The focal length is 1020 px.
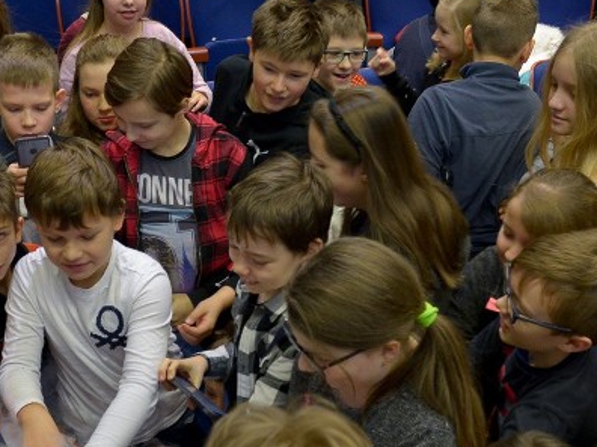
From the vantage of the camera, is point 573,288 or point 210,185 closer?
point 573,288

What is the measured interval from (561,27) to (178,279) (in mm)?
3444

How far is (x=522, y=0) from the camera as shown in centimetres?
322

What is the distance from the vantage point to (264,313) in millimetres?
2352

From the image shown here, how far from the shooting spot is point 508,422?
2016 mm

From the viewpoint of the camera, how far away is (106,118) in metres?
3.29

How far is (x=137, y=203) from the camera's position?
116 inches

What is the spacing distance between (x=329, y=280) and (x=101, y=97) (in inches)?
66.2

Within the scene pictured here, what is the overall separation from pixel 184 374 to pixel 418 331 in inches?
28.4

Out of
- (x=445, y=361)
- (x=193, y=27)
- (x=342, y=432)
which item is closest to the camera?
(x=342, y=432)

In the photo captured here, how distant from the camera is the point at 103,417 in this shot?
227cm

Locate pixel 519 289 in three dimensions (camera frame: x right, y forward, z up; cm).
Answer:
(44, 206, -13)

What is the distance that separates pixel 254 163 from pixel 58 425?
3.42 feet

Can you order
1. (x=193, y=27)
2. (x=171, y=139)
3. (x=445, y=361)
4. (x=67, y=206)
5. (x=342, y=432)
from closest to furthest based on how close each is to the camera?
1. (x=342, y=432)
2. (x=445, y=361)
3. (x=67, y=206)
4. (x=171, y=139)
5. (x=193, y=27)

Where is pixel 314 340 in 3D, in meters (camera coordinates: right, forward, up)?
(0.03, 1.81, -0.21)

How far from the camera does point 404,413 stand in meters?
1.85

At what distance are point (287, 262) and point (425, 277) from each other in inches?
14.1

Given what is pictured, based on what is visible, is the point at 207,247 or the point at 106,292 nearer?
the point at 106,292

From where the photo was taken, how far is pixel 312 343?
1.82 metres

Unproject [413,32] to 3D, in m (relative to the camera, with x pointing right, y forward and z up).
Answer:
(0.49, 4.44, 0.81)

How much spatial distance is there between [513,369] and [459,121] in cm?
103

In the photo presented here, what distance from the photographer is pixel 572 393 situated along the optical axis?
2024mm

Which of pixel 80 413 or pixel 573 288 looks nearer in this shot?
pixel 573 288
